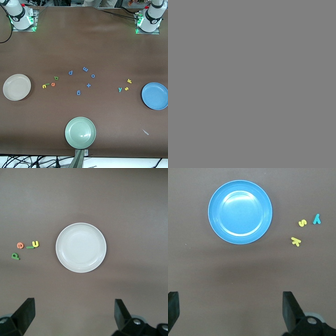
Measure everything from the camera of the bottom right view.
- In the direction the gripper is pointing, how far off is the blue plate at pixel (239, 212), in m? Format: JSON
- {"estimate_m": 0.404}
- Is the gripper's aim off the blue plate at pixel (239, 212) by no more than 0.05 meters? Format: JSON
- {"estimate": false}
